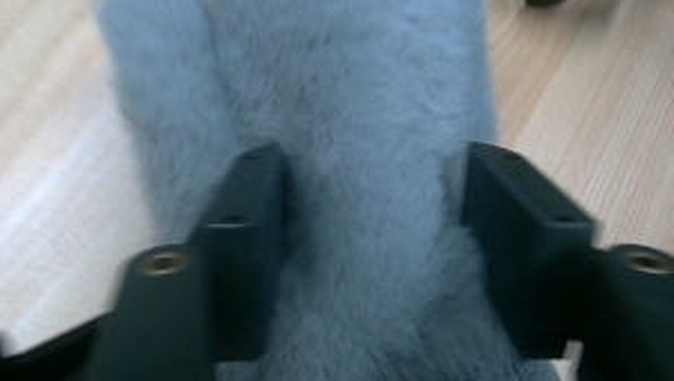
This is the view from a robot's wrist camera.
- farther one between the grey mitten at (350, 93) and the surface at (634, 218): The surface at (634, 218).
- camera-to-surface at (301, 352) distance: 0.10 m.
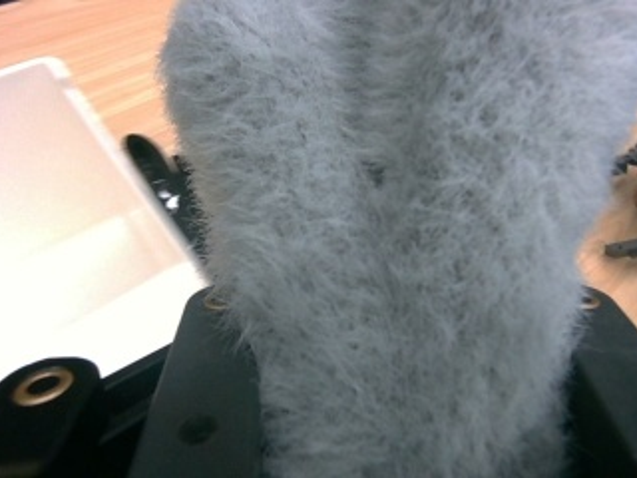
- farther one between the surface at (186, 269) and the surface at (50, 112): The surface at (186, 269).
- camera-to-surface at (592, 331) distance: 0.07 m.
